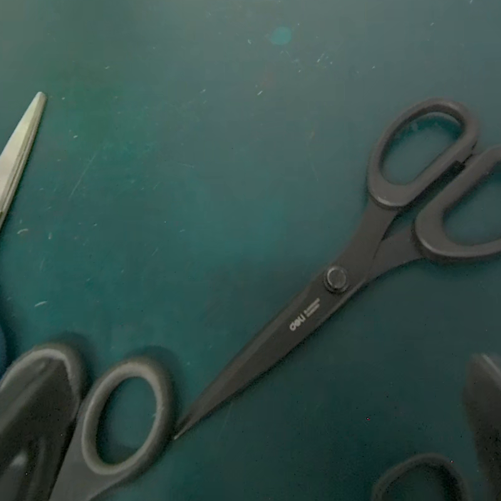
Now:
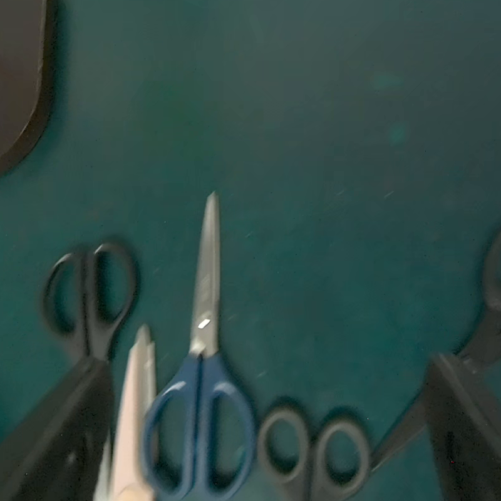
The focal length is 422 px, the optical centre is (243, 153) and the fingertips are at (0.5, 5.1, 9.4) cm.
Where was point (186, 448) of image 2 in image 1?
out of view
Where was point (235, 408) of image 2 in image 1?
out of view
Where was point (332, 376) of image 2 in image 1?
[144, 305]
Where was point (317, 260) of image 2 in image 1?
[154, 164]
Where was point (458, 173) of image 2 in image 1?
[347, 71]
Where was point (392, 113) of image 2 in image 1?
[279, 18]
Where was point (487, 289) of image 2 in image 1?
[371, 186]
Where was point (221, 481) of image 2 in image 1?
out of view
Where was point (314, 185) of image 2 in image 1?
[170, 87]
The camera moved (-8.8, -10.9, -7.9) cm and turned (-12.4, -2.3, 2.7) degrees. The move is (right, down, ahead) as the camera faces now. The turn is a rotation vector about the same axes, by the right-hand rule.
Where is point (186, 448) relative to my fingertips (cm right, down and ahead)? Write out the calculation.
Match in image 1: out of view, so can't triangulate
Depth by eye ~ 25.6 cm
Right of the camera ~ -3.5 cm
Down from the camera ~ 16.7 cm
From the fingertips = (right, down, depth) - fingertips = (-3.5, 16.7, 25.6) - (0.5, 5.1, 9.4) = (-4.0, 11.6, 16.2) cm
Would closing now pinch that exact spot? no
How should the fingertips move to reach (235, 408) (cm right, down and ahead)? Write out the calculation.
Match in image 1: out of view, so can't triangulate
Depth by eye ~ 26.2 cm
Right of the camera ~ -0.5 cm
Down from the camera ~ 14.8 cm
From the fingertips = (right, down, depth) - fingertips = (-0.5, 14.8, 26.2) - (0.5, 5.1, 9.4) = (-1.0, 9.7, 16.8) cm
Would closing now pinch that exact spot? no
